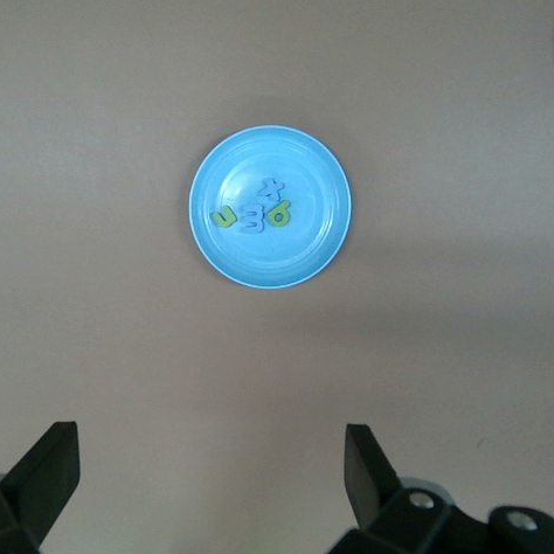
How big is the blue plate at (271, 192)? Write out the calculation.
Physical span: about 19.9 cm
Edges: (270, 125), (270, 288)
Span in pixels = 288 - 125 = 163 px
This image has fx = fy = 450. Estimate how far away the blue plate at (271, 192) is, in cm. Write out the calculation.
Depth = focal length * physical span / span in pixels = 450 * 19.9 / 163 = 54.9 cm
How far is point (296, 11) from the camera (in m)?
0.541
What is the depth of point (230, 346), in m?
0.618
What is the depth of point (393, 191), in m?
0.578
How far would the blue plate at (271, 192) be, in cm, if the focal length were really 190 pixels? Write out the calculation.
Depth = focal length * physical span / span in pixels = 190 * 19.9 / 163 = 23.2 cm
